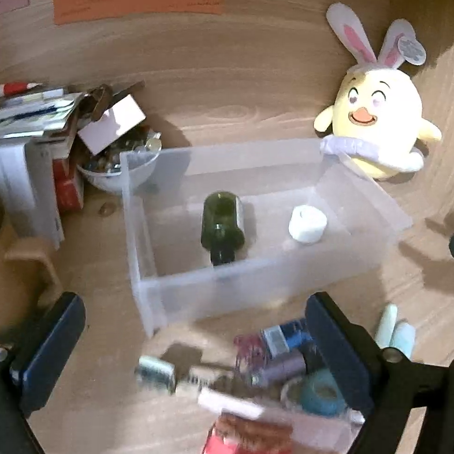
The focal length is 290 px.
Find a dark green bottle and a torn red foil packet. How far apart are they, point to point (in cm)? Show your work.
Dark green bottle: pixel (222, 227), depth ≈ 26.1 cm
Torn red foil packet: pixel (248, 441), depth ≈ 13.9 cm
Difference in the image plane ≈ 13.4 cm
Depth difference = 26.1 - 13.9 = 12.2 cm
Distance = √(difference in the image plane² + depth difference²) = √(13.4² + 12.2²) = 18.1 cm
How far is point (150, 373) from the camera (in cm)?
17.2
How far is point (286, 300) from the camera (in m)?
0.249
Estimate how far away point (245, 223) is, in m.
0.324
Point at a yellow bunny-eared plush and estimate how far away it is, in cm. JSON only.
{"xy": [377, 107], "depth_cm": 32.0}
